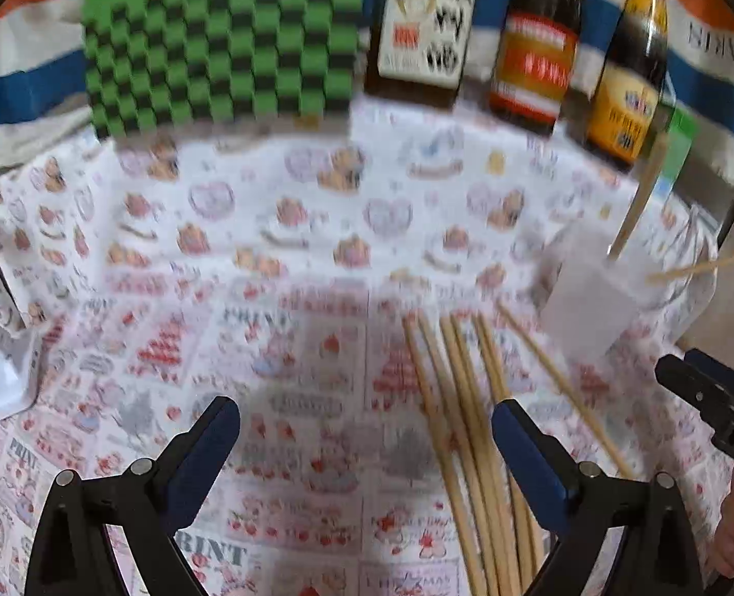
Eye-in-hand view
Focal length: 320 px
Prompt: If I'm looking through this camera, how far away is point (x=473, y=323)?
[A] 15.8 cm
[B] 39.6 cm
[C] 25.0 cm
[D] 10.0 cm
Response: C

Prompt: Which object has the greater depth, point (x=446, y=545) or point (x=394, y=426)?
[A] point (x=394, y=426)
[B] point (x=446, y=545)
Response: A

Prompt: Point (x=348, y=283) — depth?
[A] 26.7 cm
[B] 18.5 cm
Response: A

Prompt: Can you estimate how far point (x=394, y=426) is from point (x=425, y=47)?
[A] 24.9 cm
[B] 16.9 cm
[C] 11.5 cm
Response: A

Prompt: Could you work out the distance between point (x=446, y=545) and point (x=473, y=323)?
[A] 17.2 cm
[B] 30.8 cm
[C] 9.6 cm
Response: A

